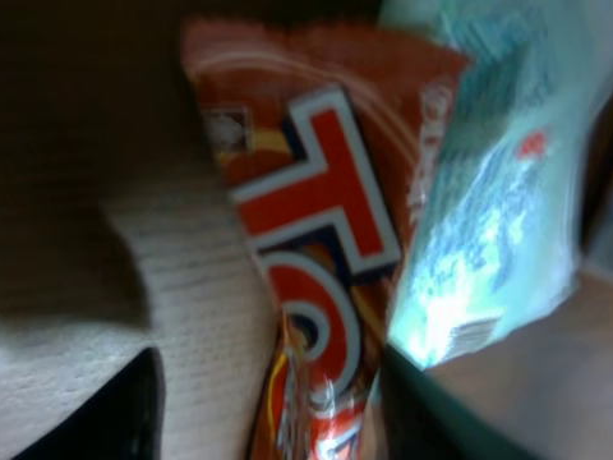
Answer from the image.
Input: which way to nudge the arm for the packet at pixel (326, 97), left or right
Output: right
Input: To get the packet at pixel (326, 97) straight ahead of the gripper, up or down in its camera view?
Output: up
